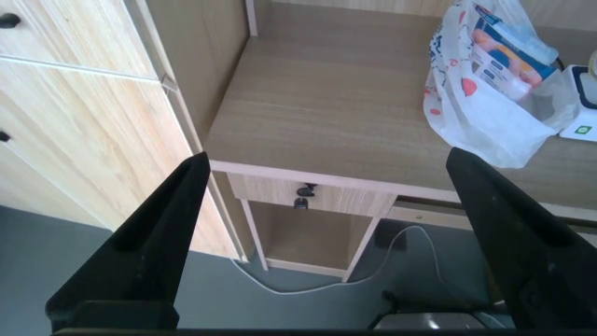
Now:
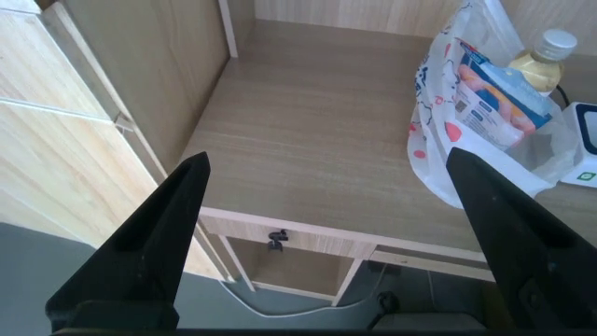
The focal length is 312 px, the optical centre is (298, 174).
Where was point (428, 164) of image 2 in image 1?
[444, 120]
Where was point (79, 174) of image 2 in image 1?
[115, 143]
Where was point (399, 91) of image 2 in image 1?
[410, 62]
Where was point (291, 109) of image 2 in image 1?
[311, 80]
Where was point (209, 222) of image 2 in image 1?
[237, 182]
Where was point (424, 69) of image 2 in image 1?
[439, 37]
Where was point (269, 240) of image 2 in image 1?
[296, 197]
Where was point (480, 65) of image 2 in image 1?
[493, 26]
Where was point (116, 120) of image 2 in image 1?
[162, 81]
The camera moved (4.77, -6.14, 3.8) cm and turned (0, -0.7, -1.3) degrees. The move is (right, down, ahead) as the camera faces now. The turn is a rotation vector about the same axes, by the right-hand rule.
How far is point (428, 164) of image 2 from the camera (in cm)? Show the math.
In image 1: (444, 120)
Lens distortion: small
With the camera's turn undone = (444, 120) rotated by (0, 0.7, 1.3) degrees = (450, 123)
Disparity in y = 123 - 164 = -41 px
Pixels from centre = 123 - 174 = -51 px
Depth = (focal length * move down - pixels from centre * move ahead) / disparity = (312 * (-6.14) - (-51) * 3.8) / (-41) = (-1915.68 - (-193.8)) / (-41) = -1721.88 / (-41) = 42.0 cm
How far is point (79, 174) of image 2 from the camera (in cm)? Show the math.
In image 1: (115, 143)
Lens distortion: small
With the camera's turn undone = (115, 143) rotated by (0, 0.7, 1.3) degrees = (121, 139)
Disparity in x = 121 - 79 = 42 px
Pixels from centre = 121 - 298 = -177 px
Depth = (focal length * move right - pixels from centre * move ahead) / disparity = (312 * 4.77 - (-177) * 3.8) / 42 = (1488.24 - (-672.6)) / 42 = 2160.84 / 42 = 51.4 cm
